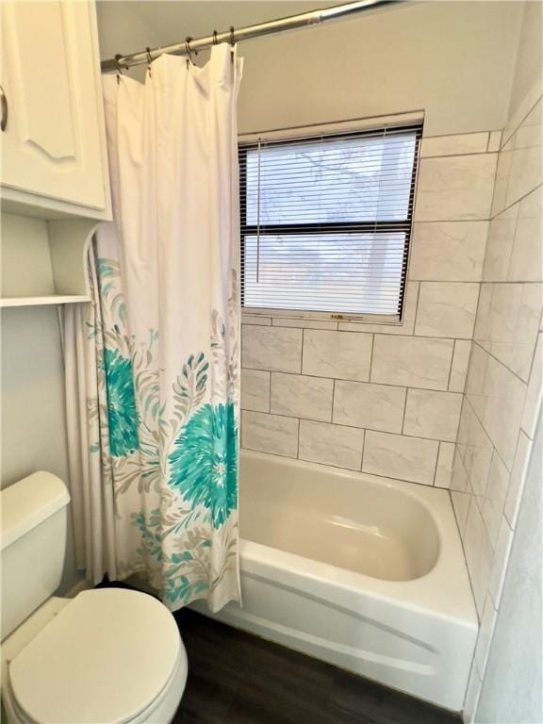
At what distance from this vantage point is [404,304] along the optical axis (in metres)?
1.69

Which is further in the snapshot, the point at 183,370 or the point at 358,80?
the point at 358,80

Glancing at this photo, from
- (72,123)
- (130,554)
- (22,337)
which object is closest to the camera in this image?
(72,123)

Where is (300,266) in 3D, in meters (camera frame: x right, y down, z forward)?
(0.15, -0.51, 1.87)

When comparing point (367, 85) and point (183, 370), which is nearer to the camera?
point (183, 370)

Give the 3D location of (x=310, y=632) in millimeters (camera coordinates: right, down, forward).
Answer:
(152, 1052, 1354)

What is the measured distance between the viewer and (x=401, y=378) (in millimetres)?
1750

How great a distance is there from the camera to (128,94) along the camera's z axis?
3.74ft

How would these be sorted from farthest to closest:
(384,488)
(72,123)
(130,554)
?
(384,488) > (130,554) > (72,123)

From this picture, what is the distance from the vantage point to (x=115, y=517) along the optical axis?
144 cm

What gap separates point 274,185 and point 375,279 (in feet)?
2.40

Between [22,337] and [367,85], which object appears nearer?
[22,337]

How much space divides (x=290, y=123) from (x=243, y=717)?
8.03 ft

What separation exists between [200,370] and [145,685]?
2.78ft

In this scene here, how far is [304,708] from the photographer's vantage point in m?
1.21

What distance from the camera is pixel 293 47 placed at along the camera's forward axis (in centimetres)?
162

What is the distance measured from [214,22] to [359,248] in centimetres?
122

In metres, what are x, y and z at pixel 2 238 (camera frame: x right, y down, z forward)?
(-0.83, -0.38, 1.08)

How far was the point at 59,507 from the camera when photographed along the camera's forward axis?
1.11 m

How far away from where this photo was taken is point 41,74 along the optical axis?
34.2 inches

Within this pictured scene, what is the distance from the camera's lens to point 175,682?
94 centimetres

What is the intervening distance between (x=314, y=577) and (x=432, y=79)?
206 centimetres

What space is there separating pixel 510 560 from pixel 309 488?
118 centimetres
